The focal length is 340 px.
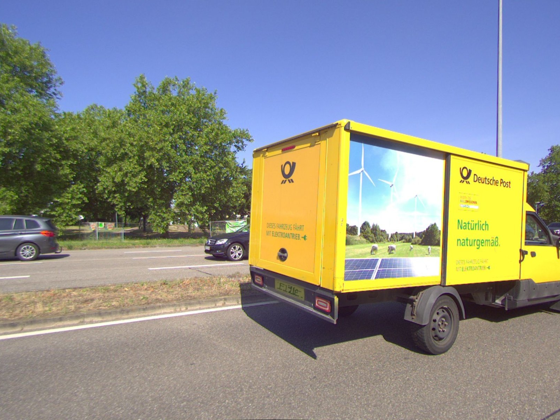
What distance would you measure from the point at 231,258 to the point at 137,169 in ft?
90.8

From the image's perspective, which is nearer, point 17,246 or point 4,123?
point 17,246

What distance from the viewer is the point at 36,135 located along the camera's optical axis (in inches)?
960

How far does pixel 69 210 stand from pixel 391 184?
29.5 metres

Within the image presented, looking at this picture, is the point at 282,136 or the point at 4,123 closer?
the point at 282,136

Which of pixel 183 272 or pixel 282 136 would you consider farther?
pixel 183 272

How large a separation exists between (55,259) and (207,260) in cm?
1096

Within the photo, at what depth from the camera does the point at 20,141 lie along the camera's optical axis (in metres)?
22.6

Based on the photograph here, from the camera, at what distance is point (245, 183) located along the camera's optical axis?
2.57 meters

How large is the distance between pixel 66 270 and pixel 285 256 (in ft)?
27.2

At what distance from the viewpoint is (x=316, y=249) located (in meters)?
2.98

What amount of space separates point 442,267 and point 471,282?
517 mm

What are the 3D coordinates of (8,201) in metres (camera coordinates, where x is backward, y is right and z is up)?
(-23.12, -18.35, 0.54)

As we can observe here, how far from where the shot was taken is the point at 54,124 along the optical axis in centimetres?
2644

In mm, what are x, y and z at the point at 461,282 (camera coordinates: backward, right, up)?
(-3982, 2090, -800)

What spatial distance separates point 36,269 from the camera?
29.4 ft

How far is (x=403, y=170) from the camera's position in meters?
3.46

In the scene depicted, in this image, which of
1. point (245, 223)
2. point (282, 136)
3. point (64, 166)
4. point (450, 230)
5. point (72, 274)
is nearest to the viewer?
point (245, 223)

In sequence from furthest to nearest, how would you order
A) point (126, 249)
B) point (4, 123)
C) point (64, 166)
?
1. point (64, 166)
2. point (4, 123)
3. point (126, 249)

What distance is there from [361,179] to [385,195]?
33cm

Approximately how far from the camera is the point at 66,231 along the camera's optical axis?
42.8 feet

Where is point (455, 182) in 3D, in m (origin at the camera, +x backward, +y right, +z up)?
(-3.93, 1.99, 0.30)

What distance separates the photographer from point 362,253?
325 cm
